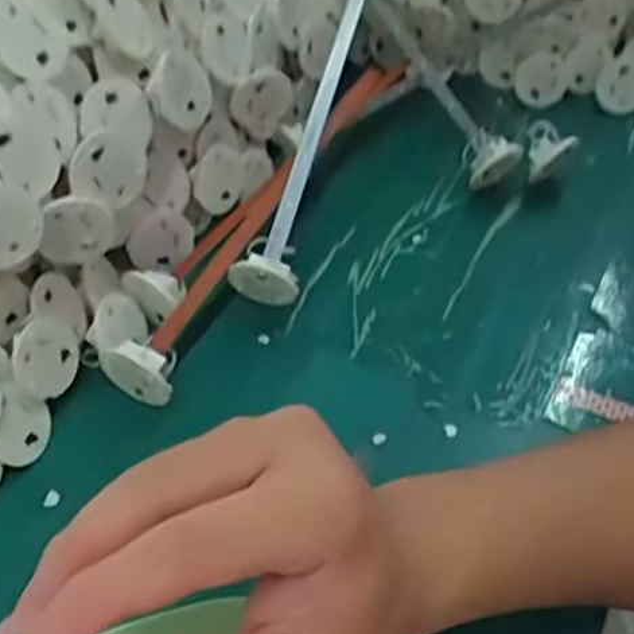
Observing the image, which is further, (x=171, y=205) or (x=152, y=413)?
(x=171, y=205)

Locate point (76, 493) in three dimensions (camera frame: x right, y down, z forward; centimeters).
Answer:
(-11.3, 8.3, 38.3)

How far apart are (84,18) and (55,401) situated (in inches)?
7.71

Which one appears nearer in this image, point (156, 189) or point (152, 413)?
point (152, 413)

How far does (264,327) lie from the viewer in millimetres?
455

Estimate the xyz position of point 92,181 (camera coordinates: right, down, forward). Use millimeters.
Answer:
(-105, -63, 388)

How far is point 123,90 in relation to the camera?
0.422m

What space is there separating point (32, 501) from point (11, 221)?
0.129 m

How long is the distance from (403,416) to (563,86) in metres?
0.372

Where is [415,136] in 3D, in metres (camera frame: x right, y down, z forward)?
(0.072, -0.131, 0.599)

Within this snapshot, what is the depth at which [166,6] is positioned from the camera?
469 mm

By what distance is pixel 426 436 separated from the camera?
1.313ft

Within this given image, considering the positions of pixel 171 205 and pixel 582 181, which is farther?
pixel 582 181

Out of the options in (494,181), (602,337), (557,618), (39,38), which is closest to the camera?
(557,618)

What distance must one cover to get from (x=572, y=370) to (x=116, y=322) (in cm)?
23.9

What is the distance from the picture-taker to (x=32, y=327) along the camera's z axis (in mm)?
397

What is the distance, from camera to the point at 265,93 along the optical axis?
502 mm

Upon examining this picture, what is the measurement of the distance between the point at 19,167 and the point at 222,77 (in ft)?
0.523

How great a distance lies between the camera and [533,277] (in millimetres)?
493

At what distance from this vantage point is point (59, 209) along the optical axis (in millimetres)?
385

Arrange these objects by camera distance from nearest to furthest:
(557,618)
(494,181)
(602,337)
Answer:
(557,618) < (602,337) < (494,181)

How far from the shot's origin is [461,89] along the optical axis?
1.842 ft
